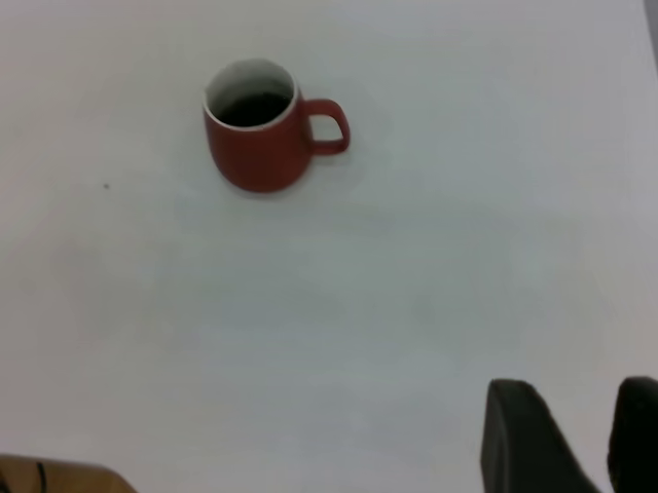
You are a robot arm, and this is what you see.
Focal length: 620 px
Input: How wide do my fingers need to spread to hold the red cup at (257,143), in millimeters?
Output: 93 mm
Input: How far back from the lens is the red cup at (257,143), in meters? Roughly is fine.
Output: 0.51 m
